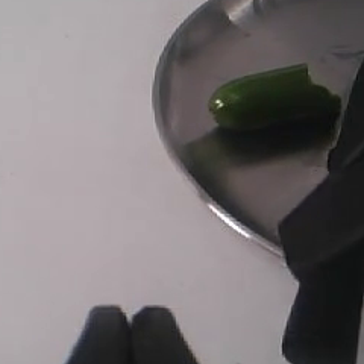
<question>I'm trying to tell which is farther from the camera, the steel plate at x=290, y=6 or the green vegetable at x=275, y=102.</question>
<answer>The steel plate is more distant.</answer>
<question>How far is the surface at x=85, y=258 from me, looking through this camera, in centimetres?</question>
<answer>Depth: 29.8 centimetres.</answer>
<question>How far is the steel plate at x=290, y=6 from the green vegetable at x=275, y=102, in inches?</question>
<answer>~4.4 inches</answer>
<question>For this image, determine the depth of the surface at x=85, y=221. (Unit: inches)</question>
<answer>Estimated at 12.3 inches.</answer>
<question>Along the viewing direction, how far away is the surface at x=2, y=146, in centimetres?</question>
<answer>Estimated at 35.1 centimetres.</answer>
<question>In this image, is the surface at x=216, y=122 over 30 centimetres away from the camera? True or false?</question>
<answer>True</answer>
